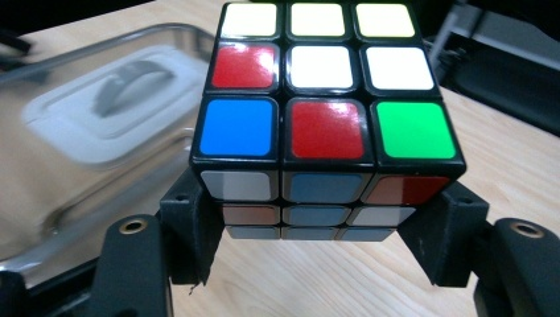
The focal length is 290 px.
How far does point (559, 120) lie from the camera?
2.611 feet

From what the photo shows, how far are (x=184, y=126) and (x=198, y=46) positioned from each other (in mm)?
216

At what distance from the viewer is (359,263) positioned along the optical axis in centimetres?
27.3

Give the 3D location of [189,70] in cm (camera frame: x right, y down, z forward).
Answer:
(-14.5, -14.1, 46.2)

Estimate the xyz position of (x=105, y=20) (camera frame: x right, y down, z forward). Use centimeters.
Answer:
(-33.8, -26.7, 55.2)

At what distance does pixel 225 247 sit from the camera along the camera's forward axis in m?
0.272

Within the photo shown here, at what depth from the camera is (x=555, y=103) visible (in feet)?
2.792

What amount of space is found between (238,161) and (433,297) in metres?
0.278

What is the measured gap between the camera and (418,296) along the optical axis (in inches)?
10.14

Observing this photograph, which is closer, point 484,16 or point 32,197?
point 32,197

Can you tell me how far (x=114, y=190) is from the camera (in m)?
0.302

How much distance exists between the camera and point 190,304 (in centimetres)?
23.7

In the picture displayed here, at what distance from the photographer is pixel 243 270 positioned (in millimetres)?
260

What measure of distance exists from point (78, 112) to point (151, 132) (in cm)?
10.6

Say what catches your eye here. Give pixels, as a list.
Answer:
- cube (324, 105)

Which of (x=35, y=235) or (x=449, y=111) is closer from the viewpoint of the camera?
(x=35, y=235)

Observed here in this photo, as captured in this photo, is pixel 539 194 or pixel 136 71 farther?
pixel 136 71

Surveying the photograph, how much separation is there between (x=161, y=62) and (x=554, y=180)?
588 millimetres
